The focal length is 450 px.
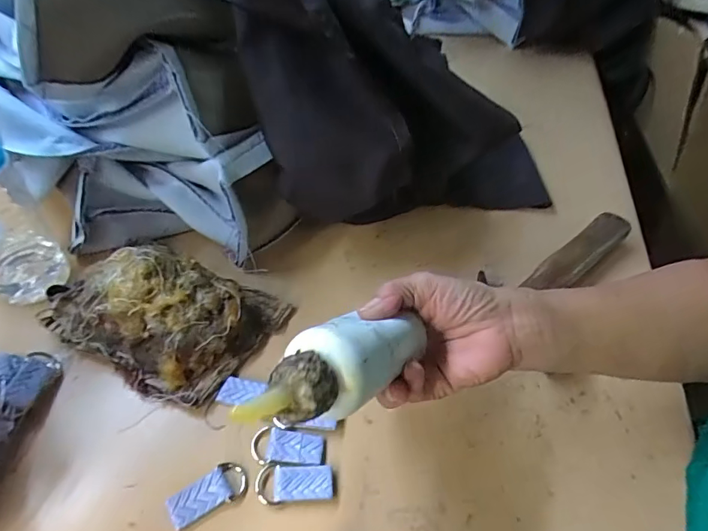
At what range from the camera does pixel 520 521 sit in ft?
0.95

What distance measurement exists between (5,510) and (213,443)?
0.13 m

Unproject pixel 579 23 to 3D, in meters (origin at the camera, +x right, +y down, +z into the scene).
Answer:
(0.399, -0.432, 0.825)

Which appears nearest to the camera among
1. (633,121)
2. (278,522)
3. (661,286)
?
(278,522)

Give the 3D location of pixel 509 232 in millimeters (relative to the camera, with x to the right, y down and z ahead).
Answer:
(162, -35, 482)

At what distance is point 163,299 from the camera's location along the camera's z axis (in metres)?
0.32

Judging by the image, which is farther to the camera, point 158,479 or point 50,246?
point 50,246

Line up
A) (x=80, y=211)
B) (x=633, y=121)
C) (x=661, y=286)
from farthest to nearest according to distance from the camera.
(x=633, y=121) → (x=80, y=211) → (x=661, y=286)

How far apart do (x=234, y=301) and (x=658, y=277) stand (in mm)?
304

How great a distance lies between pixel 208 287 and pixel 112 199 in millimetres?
133

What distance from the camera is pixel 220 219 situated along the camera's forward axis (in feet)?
1.24

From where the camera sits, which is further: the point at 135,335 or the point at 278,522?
the point at 135,335

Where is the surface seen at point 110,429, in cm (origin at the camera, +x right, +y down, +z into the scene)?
(-17.3, 11.6, 31.1)

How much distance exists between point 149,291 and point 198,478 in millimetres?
132

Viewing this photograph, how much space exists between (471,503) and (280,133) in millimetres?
300

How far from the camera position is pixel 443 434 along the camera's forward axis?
0.33 metres

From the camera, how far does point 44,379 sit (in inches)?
12.39

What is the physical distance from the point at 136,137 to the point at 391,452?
12.19 inches

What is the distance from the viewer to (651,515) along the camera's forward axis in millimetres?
300

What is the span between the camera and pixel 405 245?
18.07 inches

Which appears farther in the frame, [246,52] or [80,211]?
[80,211]

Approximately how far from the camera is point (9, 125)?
1.097ft

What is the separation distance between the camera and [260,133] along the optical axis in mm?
365
